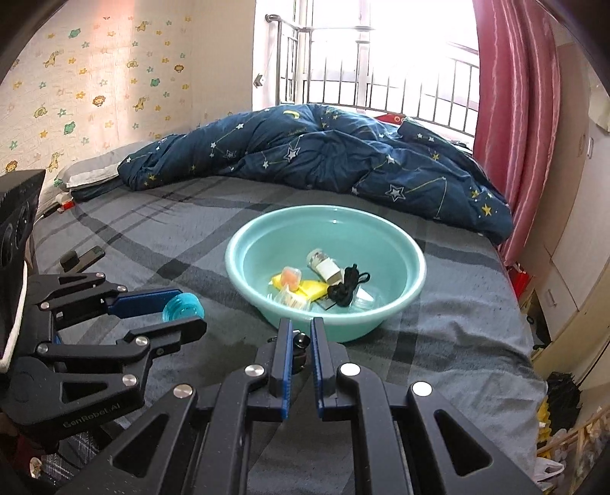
> Is the spot at pixel [360, 185] more distant from the camera than 290 mm? Return a boolean.
True
> Is the spot at pixel [245, 407] more distant from the camera than 30 mm? Return a boolean.
True
> Is the spot at pixel [336, 223] more distant from the camera than 200 mm? Return a boolean.
True
> Is the spot at pixel [114, 360] more distant from the camera than 40 mm? Return a boolean.
True
> Is the spot at pixel [264, 425] more distant from the camera than 90 mm? Return a boolean.
True
